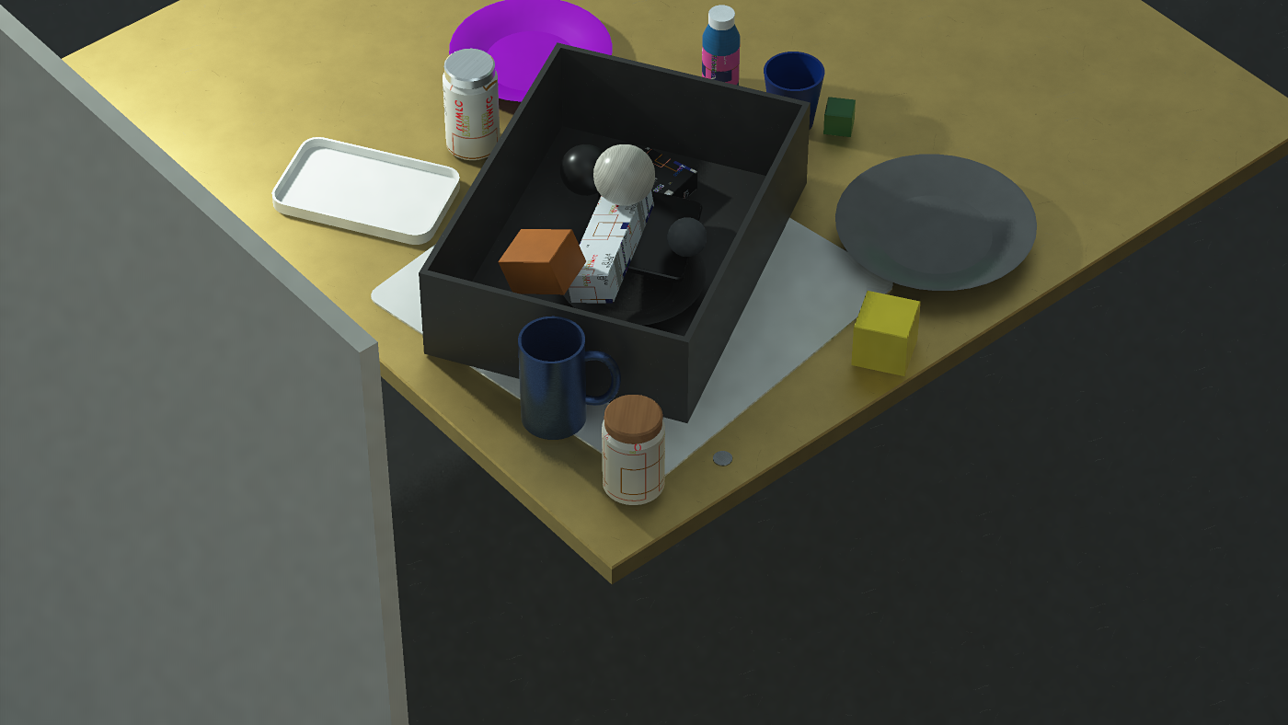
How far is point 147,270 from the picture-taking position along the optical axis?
3165 mm

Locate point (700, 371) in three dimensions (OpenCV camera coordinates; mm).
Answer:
(59, 9, 3490)

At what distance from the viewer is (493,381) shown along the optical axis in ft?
11.608

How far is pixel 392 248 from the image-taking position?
12.090ft

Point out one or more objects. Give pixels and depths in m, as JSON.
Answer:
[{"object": "block", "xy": [885, 333], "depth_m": 3.508}, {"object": "jar", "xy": [633, 450], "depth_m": 3.345}]

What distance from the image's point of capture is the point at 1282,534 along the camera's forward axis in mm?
4602

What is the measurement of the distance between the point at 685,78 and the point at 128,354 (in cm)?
74.8

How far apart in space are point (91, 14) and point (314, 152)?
1.719 metres

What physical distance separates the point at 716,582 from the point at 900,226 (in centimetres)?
96.8

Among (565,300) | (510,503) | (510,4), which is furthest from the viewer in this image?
(510,503)

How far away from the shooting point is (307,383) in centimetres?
298.6

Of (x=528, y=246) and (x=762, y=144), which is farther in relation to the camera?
(x=762, y=144)

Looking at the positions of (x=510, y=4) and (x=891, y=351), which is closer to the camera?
(x=891, y=351)

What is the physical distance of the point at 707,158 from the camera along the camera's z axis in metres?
3.775

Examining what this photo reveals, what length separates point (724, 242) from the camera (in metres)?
3.684

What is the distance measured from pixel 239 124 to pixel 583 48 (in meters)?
0.415

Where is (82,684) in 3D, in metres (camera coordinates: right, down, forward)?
(-0.672, 0.386, 3.978)

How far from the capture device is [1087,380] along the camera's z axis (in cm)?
481.2
